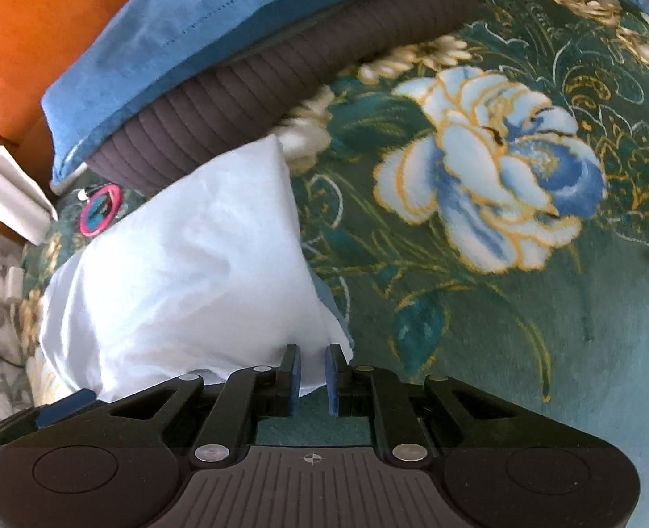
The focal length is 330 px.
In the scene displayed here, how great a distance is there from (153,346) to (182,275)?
0.153ft

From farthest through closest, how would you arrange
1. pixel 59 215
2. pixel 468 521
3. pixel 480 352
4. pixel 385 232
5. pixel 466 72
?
pixel 59 215 → pixel 466 72 → pixel 385 232 → pixel 480 352 → pixel 468 521

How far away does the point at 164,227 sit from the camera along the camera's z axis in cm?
20.5

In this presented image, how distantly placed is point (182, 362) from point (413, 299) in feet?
0.480

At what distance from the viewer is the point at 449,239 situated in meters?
0.220

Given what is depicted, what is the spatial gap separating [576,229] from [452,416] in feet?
0.679

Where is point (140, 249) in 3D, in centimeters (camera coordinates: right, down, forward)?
(-12.7, -1.1, 20.7)

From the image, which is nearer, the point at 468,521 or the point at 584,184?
the point at 468,521

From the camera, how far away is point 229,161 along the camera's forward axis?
0.205 meters

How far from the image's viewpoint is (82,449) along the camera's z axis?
0.045 meters

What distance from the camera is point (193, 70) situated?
22.3 cm

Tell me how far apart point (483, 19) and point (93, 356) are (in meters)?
0.521

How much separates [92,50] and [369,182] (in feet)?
0.958

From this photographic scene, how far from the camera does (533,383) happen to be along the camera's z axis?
170mm

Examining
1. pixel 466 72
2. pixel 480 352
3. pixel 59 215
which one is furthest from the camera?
pixel 59 215

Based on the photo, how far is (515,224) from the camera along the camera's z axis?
208mm

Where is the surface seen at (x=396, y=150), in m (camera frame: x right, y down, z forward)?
(0.058, -0.091, 0.255)

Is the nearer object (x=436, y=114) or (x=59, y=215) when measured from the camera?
(x=436, y=114)

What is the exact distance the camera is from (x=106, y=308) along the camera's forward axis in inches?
8.33

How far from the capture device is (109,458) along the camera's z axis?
4.5 centimetres

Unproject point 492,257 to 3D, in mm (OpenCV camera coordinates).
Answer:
(113, -5, 206)

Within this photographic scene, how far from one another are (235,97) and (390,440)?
0.915 feet

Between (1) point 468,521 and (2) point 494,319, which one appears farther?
(2) point 494,319
